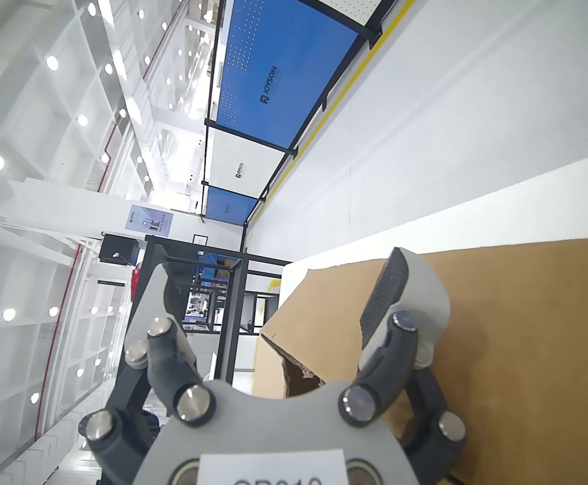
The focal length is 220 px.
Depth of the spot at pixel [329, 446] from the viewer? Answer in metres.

0.05

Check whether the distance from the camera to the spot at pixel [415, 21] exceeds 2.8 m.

No

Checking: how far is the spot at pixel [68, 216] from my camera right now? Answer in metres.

2.97

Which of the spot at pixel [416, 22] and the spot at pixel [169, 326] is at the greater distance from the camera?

spot at pixel [416, 22]

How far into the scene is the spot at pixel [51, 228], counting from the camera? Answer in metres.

2.90

